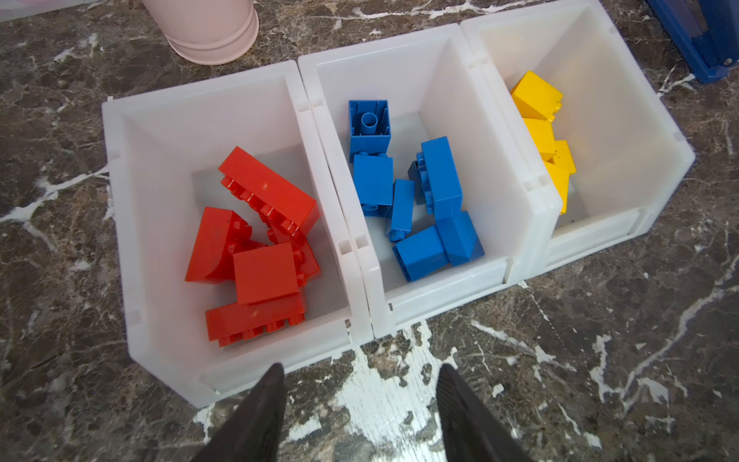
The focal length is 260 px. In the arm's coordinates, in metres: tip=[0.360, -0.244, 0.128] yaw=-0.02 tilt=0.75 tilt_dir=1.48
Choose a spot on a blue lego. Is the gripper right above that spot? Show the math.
Blue lego: at (419, 252)
Spot straight below the gripper: (349, 348)
Offset right in the image ≈ 0.057 m
Offset up in the image ≈ 0.065 m
Image right, in the arm's axes = (cos(yaw), sin(yaw)) = (cos(-0.02), sin(-0.02)) = (1.000, -0.020)
Image up, in the arm's axes = (-sin(yaw), cos(yaw)) = (0.020, 1.000)
Move = offset right · image right + offset up · image up = 0.057 · (1.000, -0.020) + 0.065 · (0.020, 1.000) = (0.058, 0.064) m
Goal = tip + move = (0.360, -0.244) + (0.058, 0.064) = (0.418, -0.180) m
Length of the move = √(0.058² + 0.064²) = 0.086 m
Lined up (within 0.02 m)? 0.086 ≥ 0.02, so no
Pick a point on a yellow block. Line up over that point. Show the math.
Yellow block: at (537, 98)
Spot straight below the gripper: (349, 348)
Offset right in the image ≈ 0.167 m
Offset up in the image ≈ 0.193 m
Image right, in the arm's axes = (cos(yaw), sin(yaw)) = (cos(-0.02), sin(-0.02)) = (1.000, -0.020)
Image up, in the arm's axes = (-sin(yaw), cos(yaw)) = (0.020, 1.000)
Move = offset right · image right + offset up · image up = 0.167 · (1.000, -0.020) + 0.193 · (0.020, 1.000) = (0.171, 0.190) m
Goal = tip + move = (0.360, -0.244) + (0.171, 0.190) = (0.531, -0.054) m
Length of the move = √(0.171² + 0.190²) = 0.256 m
Lined up already (within 0.02 m)? 0.256 ≥ 0.02, so no
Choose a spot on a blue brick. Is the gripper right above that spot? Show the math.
Blue brick: at (373, 167)
Spot straight below the gripper: (349, 348)
Offset right in the image ≈ 0.018 m
Offset up in the image ≈ 0.124 m
Image right, in the arm's axes = (cos(yaw), sin(yaw)) = (cos(-0.02), sin(-0.02)) = (1.000, -0.020)
Image up, in the arm's axes = (-sin(yaw), cos(yaw)) = (0.020, 1.000)
Move = offset right · image right + offset up · image up = 0.018 · (1.000, -0.020) + 0.124 · (0.020, 1.000) = (0.020, 0.124) m
Goal = tip + move = (0.360, -0.244) + (0.020, 0.124) = (0.380, -0.120) m
Length of the move = √(0.020² + 0.124²) = 0.126 m
Lined up (within 0.02 m)? 0.126 ≥ 0.02, so no
